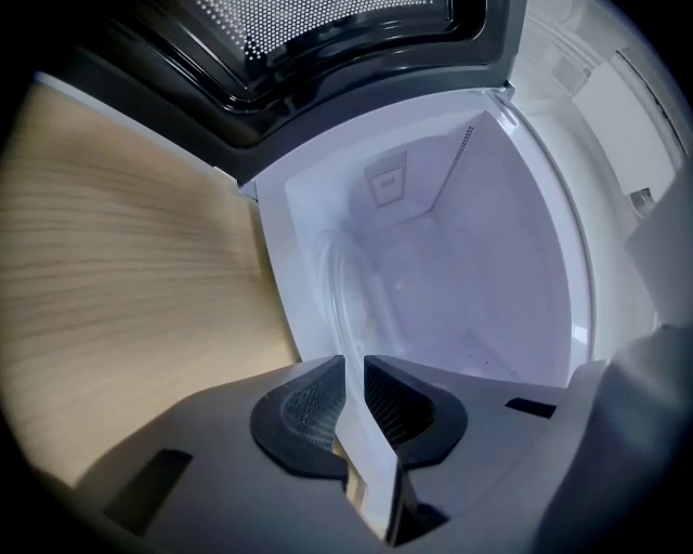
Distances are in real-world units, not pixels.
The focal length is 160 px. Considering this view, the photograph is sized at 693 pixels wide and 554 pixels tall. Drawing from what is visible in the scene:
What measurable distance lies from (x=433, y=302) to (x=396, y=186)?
0.751 ft

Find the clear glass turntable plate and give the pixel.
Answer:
(352, 286)

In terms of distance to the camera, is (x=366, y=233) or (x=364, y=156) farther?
(x=366, y=233)

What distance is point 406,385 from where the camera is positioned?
6.3cm

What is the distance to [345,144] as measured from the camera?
0.310ft

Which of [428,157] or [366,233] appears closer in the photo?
[428,157]

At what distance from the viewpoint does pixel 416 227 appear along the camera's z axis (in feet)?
0.997

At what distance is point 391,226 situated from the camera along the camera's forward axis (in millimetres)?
311

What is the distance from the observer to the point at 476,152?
10.4cm

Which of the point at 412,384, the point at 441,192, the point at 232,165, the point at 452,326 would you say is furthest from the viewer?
the point at 452,326

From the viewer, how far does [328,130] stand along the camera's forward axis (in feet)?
0.286

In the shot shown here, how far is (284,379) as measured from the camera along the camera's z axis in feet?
0.224

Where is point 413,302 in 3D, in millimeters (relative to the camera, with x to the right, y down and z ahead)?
(126, 60, 313)

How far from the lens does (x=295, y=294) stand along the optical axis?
10.6 cm

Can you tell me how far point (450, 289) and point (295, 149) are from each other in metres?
0.333

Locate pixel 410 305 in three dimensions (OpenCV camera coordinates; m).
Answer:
(0.122, 0.066, 0.314)

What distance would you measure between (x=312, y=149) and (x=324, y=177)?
2.8 centimetres

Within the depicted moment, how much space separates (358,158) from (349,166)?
0.011 metres
